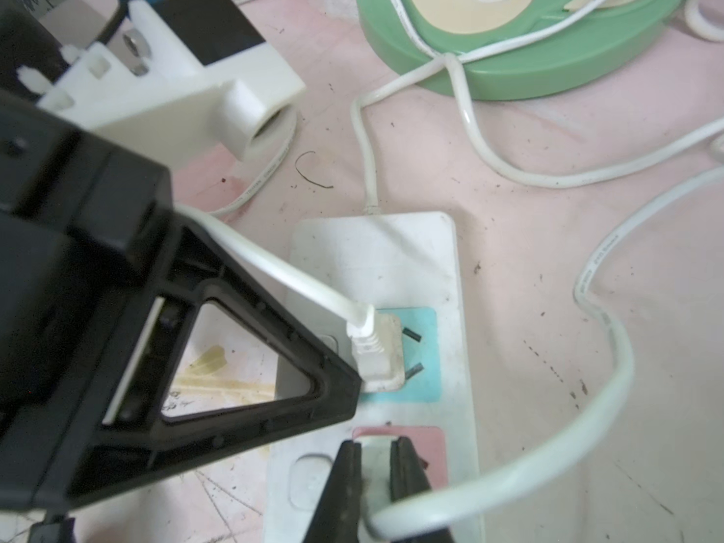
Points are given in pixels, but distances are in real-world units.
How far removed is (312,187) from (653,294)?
184 mm

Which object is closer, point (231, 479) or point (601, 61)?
point (231, 479)

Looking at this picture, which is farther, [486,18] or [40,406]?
[486,18]

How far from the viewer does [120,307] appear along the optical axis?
0.080 metres

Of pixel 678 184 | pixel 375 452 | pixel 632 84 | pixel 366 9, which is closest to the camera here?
pixel 375 452

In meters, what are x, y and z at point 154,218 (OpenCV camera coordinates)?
(-0.048, -0.012, 0.079)

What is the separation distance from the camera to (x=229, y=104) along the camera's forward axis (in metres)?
0.114

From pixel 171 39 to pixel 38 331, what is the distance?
0.095 meters

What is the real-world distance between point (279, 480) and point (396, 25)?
0.798 feet

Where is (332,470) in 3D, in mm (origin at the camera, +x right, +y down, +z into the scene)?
(-7, 45, 81)

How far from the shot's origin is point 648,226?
6.43 inches

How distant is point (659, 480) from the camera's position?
5.08 inches

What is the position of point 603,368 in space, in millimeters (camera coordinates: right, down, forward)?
(109, 41, 145)

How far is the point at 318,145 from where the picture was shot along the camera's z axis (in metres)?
0.210

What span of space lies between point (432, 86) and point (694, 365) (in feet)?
0.626

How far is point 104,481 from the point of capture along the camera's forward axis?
7.4 centimetres

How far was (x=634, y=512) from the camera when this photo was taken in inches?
5.00

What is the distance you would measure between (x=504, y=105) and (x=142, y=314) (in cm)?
21.2

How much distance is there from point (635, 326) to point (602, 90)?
134mm

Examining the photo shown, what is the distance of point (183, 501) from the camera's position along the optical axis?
0.499ft

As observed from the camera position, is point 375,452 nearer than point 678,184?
Yes

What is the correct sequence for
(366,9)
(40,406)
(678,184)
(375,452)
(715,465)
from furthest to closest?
1. (366,9)
2. (678,184)
3. (715,465)
4. (375,452)
5. (40,406)

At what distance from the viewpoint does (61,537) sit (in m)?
0.126
